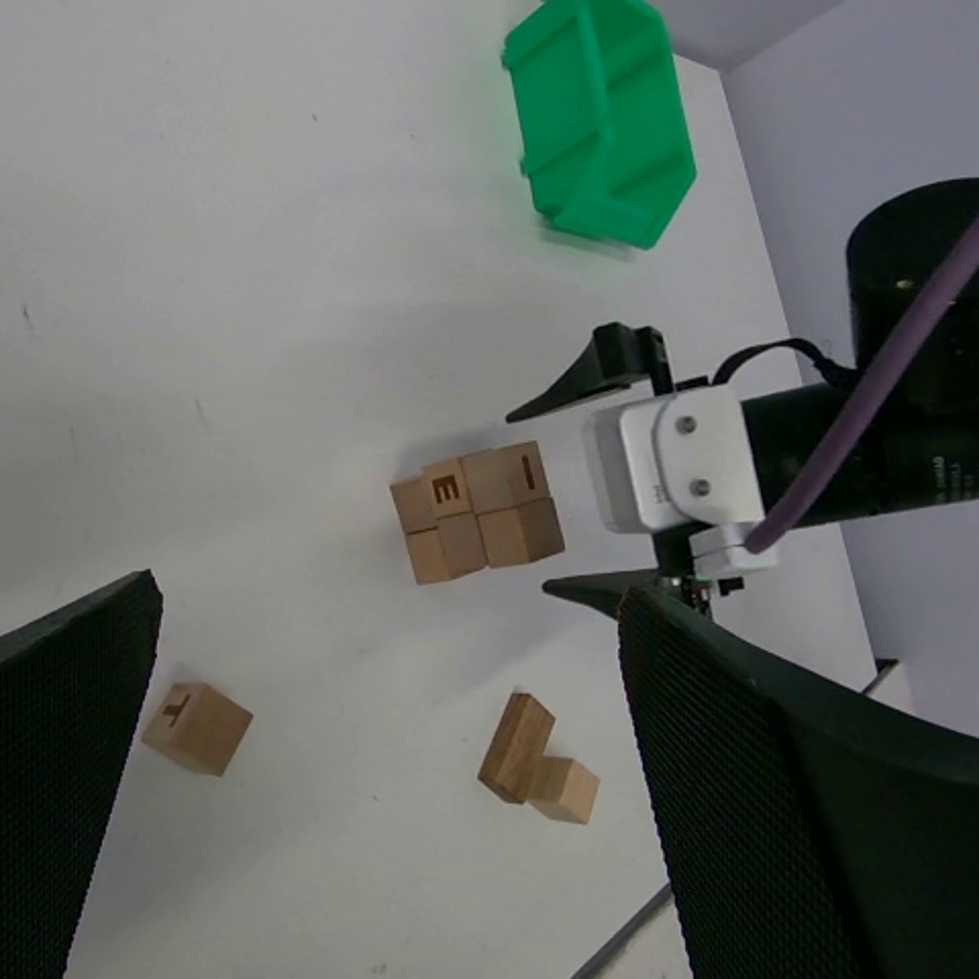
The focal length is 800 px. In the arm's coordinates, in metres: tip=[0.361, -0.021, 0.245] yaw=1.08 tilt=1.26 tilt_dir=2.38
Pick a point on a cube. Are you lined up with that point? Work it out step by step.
Cube: at (521, 535)
Spot straight below the gripper: (37, 656)
Error right in the picture ≈ 0.200 m
Error up in the picture ≈ 0.069 m
Picture right, in the arm's axes = (cos(yaw), sin(yaw)) = (cos(1.08), sin(1.08)) = (0.471, 0.882)
Picture up, in the arm's axes = (-sin(yaw), cos(yaw)) = (-0.882, 0.471)
Move = error right × picture right + error up × picture up = 0.200 × (0.471, 0.882) + 0.069 × (-0.882, 0.471) = (0.033, 0.209) m
New position = tip + move = (0.361, -0.021) + (0.033, 0.209) = (0.394, 0.188) m
Distance to move = √(0.033² + 0.209²) = 0.212 m
Lined up (within 0.02 m)? 0.212 ≥ 0.02, so no
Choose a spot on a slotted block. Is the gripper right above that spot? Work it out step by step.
Slotted block: at (447, 551)
Spot straight below the gripper: (37, 656)
Error right in the picture ≈ 0.197 m
Error up in the picture ≈ 0.068 m
Picture right, in the arm's axes = (cos(yaw), sin(yaw)) = (cos(1.08), sin(1.08)) = (0.471, 0.882)
Picture up, in the arm's axes = (-sin(yaw), cos(yaw)) = (-0.882, 0.471)
Move = error right × picture right + error up × picture up = 0.197 × (0.471, 0.882) + 0.068 × (-0.882, 0.471) = (0.033, 0.206) m
New position = tip + move = (0.361, -0.021) + (0.033, 0.206) = (0.394, 0.185) m
Distance to move = √(0.033² + 0.206²) = 0.209 m
Lined up (within 0.02 m)? 0.209 ≥ 0.02, so no
